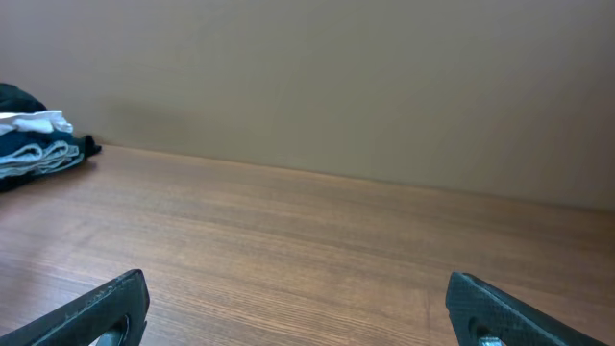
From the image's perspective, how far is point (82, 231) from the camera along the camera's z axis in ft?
1.434

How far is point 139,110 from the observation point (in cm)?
69.2

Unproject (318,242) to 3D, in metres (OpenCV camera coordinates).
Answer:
(0.020, 0.099, 0.436)

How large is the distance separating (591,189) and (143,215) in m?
0.757

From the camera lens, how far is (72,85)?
70.7 cm

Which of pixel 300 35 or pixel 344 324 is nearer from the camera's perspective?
pixel 344 324

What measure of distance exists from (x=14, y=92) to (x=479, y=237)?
0.843 metres

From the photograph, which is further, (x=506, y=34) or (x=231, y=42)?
(x=231, y=42)

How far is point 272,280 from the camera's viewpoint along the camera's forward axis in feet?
1.202

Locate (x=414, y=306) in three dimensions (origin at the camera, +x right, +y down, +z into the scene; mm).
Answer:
(121, 147, 341)

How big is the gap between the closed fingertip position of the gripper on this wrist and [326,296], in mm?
275

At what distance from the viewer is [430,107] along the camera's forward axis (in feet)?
1.790

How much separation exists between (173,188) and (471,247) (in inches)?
19.51

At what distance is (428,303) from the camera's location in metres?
0.344

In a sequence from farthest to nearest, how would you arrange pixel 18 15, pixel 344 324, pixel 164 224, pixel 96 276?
pixel 18 15, pixel 164 224, pixel 96 276, pixel 344 324

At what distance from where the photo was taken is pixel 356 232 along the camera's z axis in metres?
0.465

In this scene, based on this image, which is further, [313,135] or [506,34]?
[313,135]

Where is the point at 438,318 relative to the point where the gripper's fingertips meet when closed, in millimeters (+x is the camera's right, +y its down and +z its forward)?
(141, 120, 231)

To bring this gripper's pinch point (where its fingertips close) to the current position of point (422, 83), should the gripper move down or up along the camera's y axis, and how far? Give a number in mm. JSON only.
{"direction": "up", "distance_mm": 187}

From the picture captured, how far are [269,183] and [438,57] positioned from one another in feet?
1.208

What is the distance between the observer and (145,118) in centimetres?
69.9

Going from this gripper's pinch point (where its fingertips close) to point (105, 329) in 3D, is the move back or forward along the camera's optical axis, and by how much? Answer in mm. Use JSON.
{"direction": "back", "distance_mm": 21}

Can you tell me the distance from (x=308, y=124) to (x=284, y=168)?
0.112m

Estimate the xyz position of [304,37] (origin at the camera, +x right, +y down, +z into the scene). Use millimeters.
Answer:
(-1, -234, 544)

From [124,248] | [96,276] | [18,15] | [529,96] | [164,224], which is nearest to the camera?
[96,276]

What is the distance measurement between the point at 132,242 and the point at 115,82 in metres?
0.427

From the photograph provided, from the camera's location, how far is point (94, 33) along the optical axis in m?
0.637
